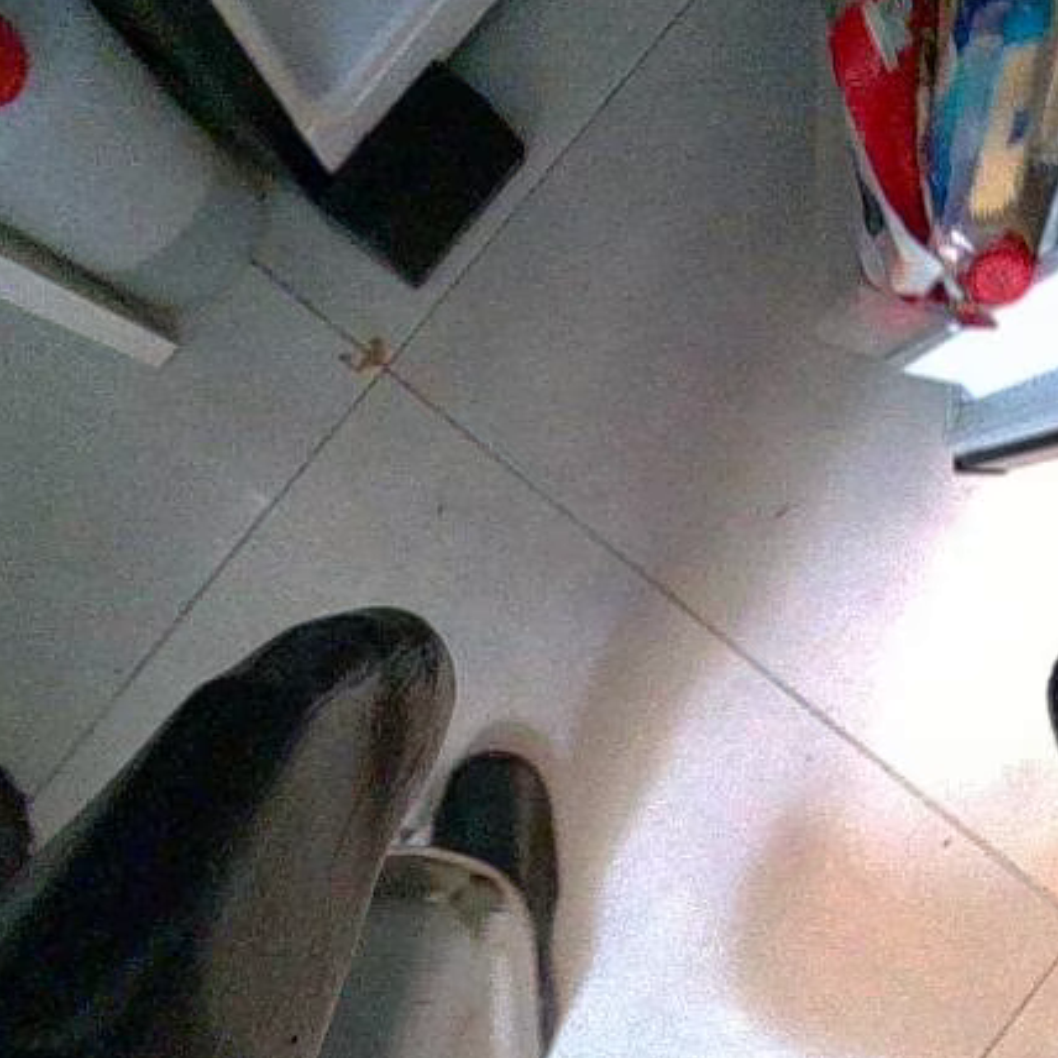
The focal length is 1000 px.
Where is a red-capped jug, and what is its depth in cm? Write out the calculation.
Position in the image: (25, 105)
Edges: (1, 222), (110, 30)
Apparent size = √((110 - 1)² + (222 - 30)²) = 221 px
Physical size ≈ 9.3 cm
Depth = focal length × physical size / apparent size = 1000 × 9.3 / 221 = 42.1 cm
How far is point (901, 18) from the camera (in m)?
0.291
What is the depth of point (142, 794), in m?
0.064
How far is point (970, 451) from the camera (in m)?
0.579
